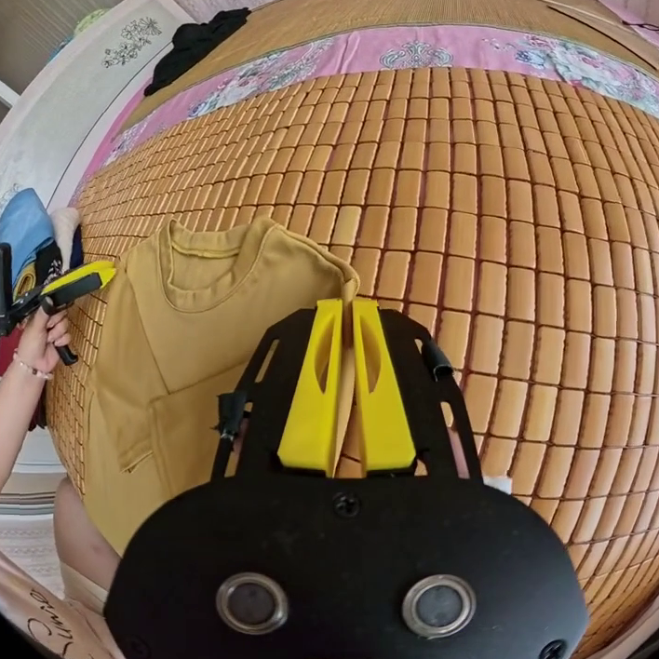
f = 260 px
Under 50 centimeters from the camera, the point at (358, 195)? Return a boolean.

True

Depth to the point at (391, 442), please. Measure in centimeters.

6.4

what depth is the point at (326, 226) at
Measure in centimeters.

22.8

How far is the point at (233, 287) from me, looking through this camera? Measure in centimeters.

25.2

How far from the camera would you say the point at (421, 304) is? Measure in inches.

7.4

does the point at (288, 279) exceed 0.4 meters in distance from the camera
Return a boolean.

False

